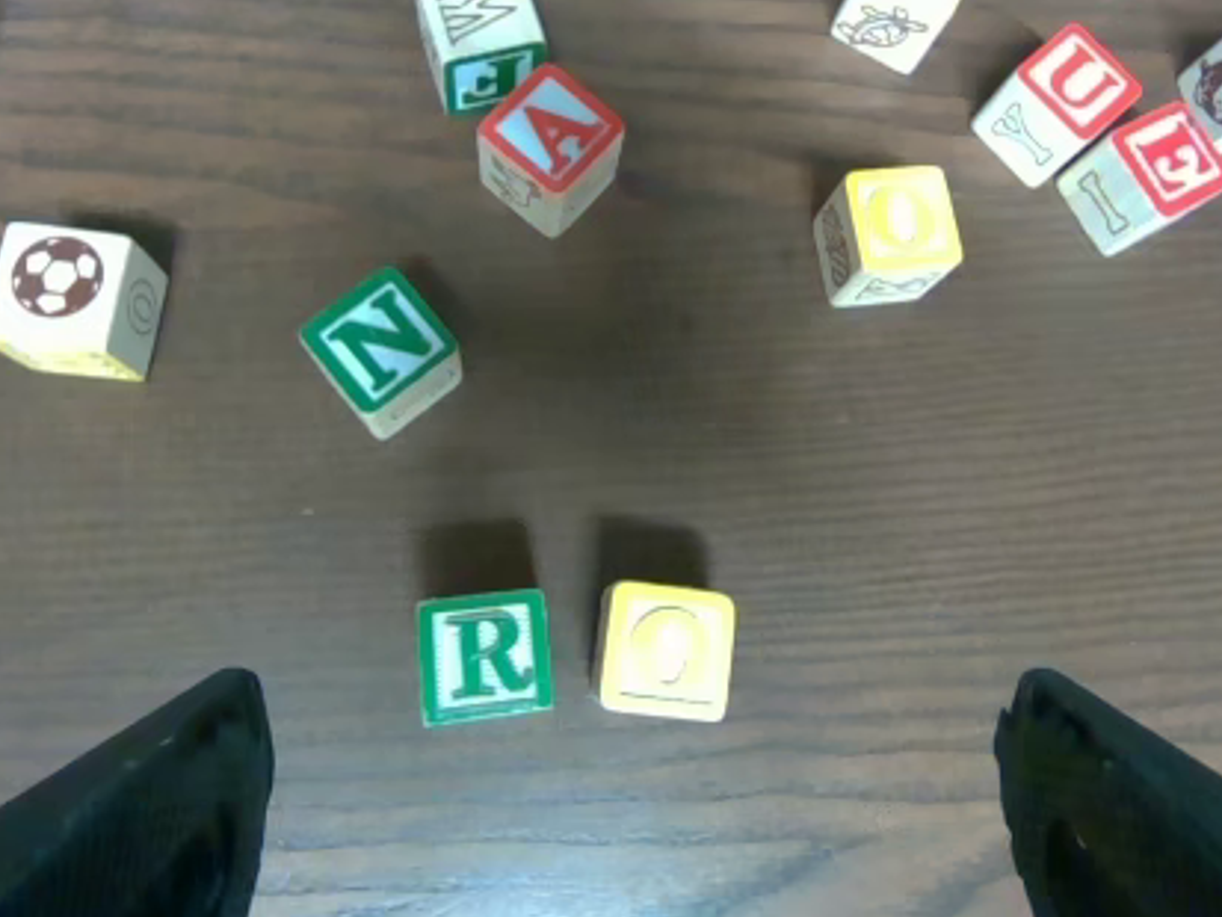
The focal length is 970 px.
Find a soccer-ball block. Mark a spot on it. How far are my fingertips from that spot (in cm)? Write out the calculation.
Where the fingertips would meet: at (620, 728), depth ≈ 9.5 cm
Soccer-ball block: at (78, 285), depth ≈ 23.2 cm
Forward = object depth - fingertip depth = 23.2 - 9.5 = 13.7 cm
Right of the fingertips ≈ -13.3 cm
Down from the fingertips ≈ -5.9 cm
Total distance = √(forward² + right² + down²) = √(13.7² + (-13.3)² + (-5.9)²) = 20.0 cm
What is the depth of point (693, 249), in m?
0.29
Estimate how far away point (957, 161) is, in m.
0.30
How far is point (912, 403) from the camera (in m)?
0.28
